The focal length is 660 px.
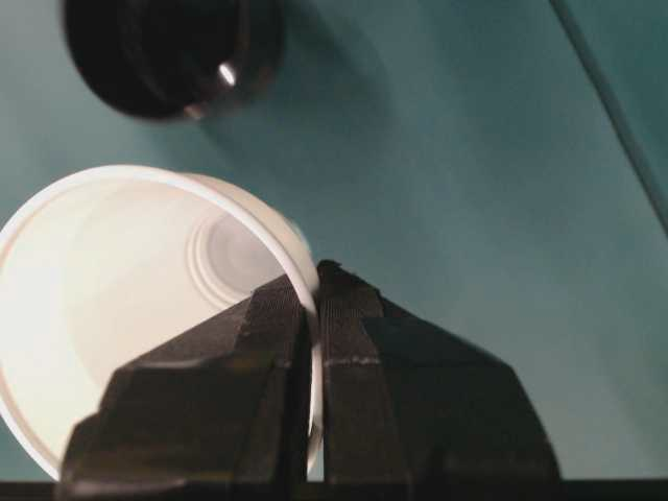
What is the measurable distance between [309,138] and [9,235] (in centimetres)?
19.1

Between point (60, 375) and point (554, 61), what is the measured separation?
0.772 feet

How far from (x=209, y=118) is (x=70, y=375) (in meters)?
0.189

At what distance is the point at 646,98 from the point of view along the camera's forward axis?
0.915ft

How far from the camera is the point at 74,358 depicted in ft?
0.488

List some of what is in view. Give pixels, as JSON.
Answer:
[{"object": "plain white tapered paper cup", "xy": [125, 303]}]

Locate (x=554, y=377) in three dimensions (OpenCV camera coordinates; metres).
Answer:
(0.101, 0.047, 0.317)

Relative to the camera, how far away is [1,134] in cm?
32.5

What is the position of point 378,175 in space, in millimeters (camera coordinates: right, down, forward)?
(14, -49, 305)

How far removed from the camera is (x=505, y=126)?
29.1 centimetres

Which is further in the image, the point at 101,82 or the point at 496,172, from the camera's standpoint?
the point at 496,172

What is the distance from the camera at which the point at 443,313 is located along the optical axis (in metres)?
0.317

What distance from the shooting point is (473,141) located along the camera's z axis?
294mm

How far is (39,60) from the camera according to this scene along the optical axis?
0.313 meters

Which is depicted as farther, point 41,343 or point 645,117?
point 645,117

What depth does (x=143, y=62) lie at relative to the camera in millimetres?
292

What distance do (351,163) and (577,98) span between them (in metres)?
0.104

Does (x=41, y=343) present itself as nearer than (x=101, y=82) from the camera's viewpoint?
Yes
